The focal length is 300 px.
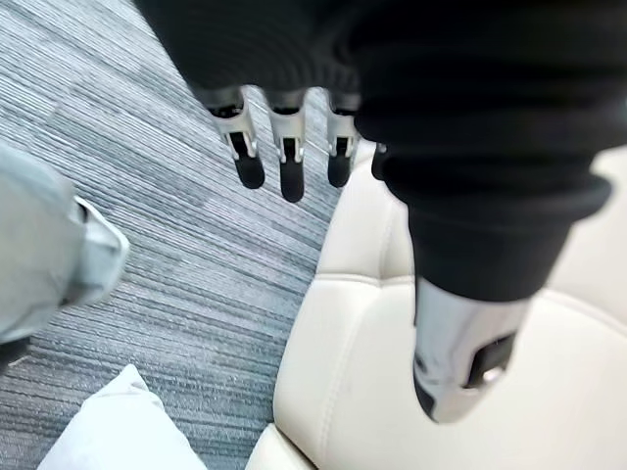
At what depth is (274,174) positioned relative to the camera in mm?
528

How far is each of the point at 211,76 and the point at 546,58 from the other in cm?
7.4

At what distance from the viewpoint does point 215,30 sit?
0.208ft

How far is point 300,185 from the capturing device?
178mm

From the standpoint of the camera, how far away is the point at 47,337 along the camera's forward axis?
1.105ft

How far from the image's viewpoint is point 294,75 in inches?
2.89

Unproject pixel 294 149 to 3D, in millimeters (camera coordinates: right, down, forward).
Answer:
(-15, -51, 158)

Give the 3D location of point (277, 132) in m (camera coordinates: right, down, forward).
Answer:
(-0.023, -0.057, 0.149)

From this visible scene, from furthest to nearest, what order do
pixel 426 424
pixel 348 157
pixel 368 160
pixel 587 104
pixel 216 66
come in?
pixel 368 160, pixel 426 424, pixel 348 157, pixel 216 66, pixel 587 104

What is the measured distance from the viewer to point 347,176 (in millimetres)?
179

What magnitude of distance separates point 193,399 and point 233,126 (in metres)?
0.43

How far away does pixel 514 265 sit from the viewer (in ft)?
0.21

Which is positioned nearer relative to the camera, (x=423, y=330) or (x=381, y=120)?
(x=381, y=120)

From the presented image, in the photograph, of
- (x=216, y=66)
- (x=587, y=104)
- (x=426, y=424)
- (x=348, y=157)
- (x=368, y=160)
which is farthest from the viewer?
(x=368, y=160)

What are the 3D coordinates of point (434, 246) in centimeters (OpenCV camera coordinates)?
(2.7, 0.0, 7.1)

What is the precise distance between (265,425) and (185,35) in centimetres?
54.2

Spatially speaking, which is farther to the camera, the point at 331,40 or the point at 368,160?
the point at 368,160

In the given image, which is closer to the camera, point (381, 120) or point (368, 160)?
point (381, 120)

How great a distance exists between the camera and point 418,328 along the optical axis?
8.9 cm

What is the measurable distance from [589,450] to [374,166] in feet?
0.78

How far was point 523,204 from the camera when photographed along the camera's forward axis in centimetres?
5.6

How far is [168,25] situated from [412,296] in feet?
0.88

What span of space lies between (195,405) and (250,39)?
48.7 centimetres
